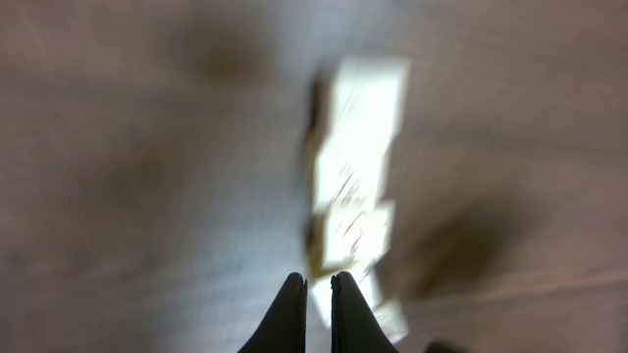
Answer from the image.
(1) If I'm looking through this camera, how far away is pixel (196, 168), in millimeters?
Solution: 156
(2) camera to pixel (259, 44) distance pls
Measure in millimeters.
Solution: 142
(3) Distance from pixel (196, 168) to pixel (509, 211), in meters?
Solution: 0.185
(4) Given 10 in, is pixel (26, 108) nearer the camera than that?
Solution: yes
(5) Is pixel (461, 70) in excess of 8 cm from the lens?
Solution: yes
